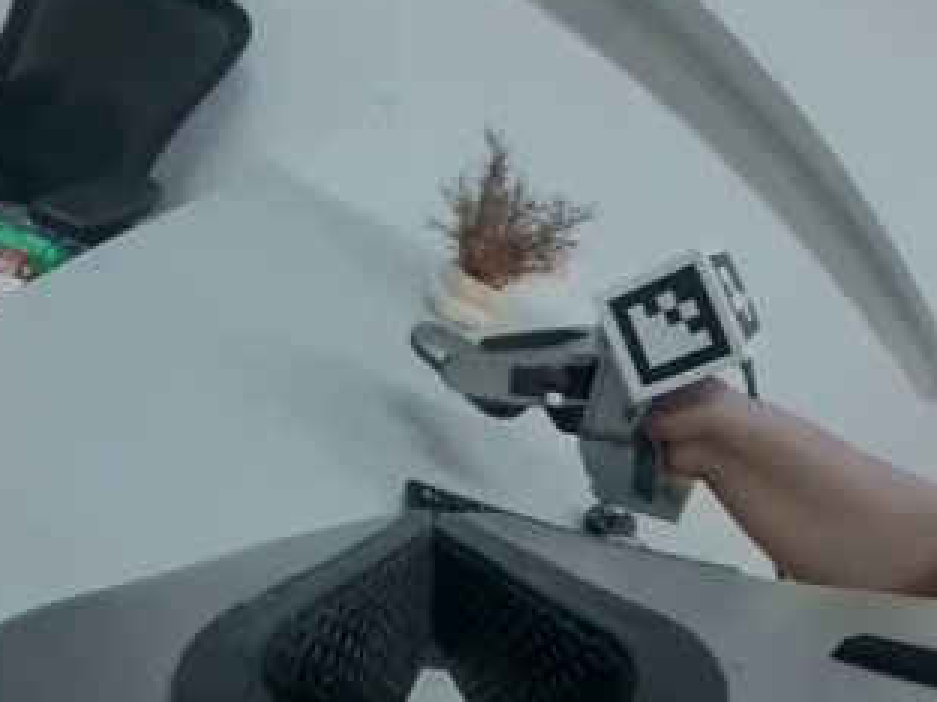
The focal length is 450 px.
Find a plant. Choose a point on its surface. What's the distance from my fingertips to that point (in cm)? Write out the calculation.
Where the fingertips would meet: pixel (453, 502), depth ~ 11.0 cm
Plant: pixel (509, 235), depth ~ 63.2 cm
Forward = object depth - fingertip depth = 63.2 - 11.0 = 52.2 cm
Right of the fingertips ~ 11.5 cm
Down from the fingertips ~ -13.8 cm
Straight-line distance = sqrt(forward**2 + right**2 + down**2) = sqrt(52.2**2 + 11.5**2 + (-13.8)**2) = 55.2 cm
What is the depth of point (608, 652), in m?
0.053
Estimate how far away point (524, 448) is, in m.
0.467
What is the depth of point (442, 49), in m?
0.852
